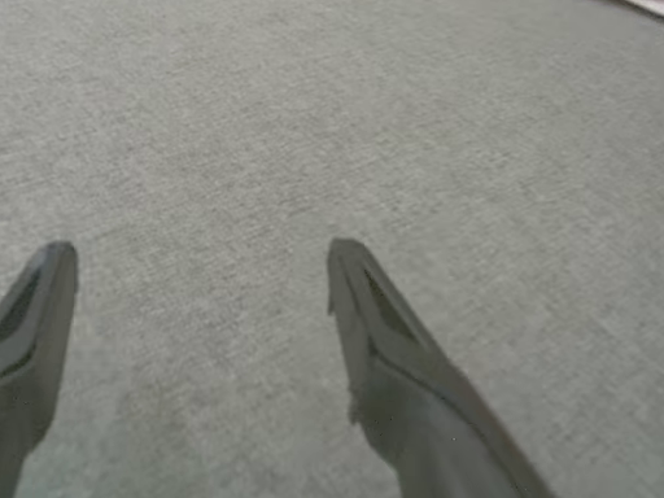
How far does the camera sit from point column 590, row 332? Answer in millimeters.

147 mm

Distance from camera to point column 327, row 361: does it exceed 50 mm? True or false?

True

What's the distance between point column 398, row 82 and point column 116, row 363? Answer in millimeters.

136 mm

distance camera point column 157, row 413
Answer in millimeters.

108 mm

